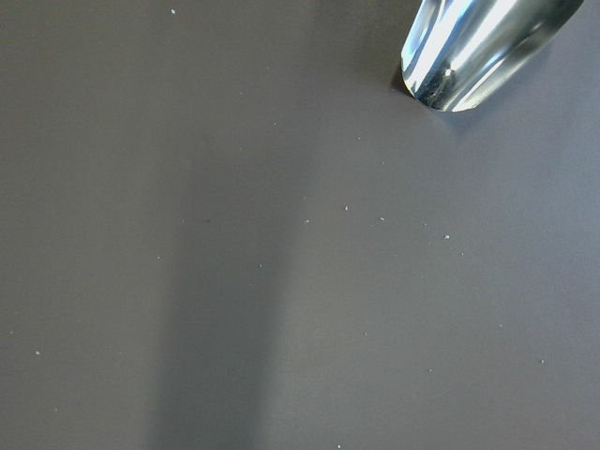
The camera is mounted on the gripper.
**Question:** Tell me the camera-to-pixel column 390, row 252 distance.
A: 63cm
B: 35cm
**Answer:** B

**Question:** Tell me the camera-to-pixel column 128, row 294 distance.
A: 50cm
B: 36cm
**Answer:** B

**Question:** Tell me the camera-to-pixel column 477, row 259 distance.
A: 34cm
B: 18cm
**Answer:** A

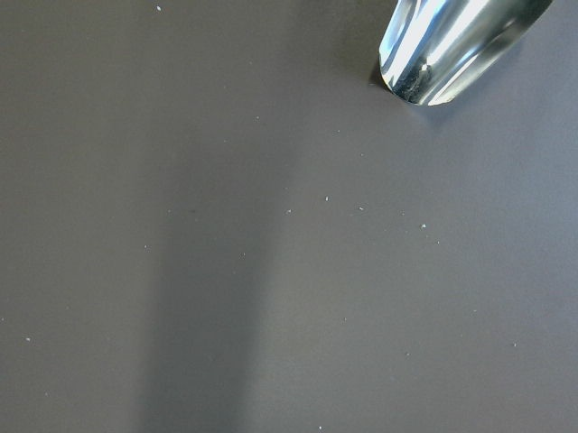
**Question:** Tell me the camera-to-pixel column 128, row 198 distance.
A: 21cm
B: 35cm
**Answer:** B

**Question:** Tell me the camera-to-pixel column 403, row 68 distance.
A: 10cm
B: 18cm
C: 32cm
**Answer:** C

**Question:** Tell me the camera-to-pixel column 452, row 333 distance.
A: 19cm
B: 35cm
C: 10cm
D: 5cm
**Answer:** B

